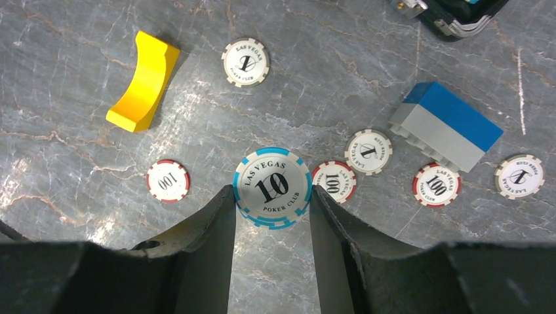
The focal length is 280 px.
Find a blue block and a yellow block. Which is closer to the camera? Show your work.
Blue block: pixel (429, 94), depth ≈ 20.0 cm
Yellow block: pixel (130, 114), depth ≈ 22.7 cm
Depths: 20.0 < 22.7
Answer: blue block
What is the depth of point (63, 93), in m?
0.249
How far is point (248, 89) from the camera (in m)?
0.238
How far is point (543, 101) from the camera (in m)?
0.226
